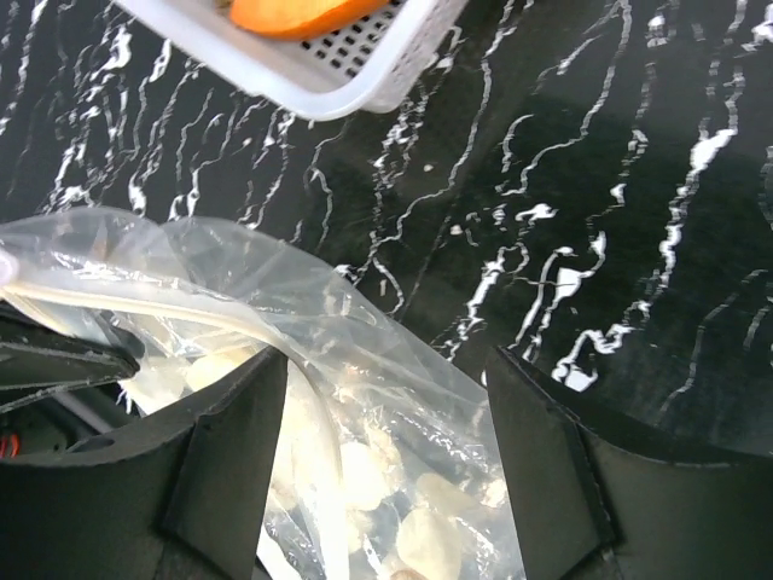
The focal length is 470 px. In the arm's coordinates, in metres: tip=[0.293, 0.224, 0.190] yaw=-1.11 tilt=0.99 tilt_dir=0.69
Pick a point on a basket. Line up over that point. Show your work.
Basket: at (366, 65)
Where the gripper would land: (478, 343)
Error right in the picture ≈ -0.033 m
Error up in the picture ≈ 0.139 m
Picture right, in the arm's axes = (cos(yaw), sin(yaw)) = (cos(-1.11), sin(-1.11)) = (0.445, -0.896)
Picture up, in the arm's axes = (-sin(yaw), cos(yaw)) = (0.896, 0.445)
Move = error right × picture right + error up × picture up = -0.033 × (0.445, -0.896) + 0.139 × (0.896, 0.445) = (0.110, 0.091) m
Goal = tip + move = (0.293, 0.224) + (0.110, 0.091) = (0.403, 0.315) m
Distance to move = √(0.110² + 0.091²) = 0.143 m
Already lined up (within 0.02 m)? 0.143 ≥ 0.02, so no
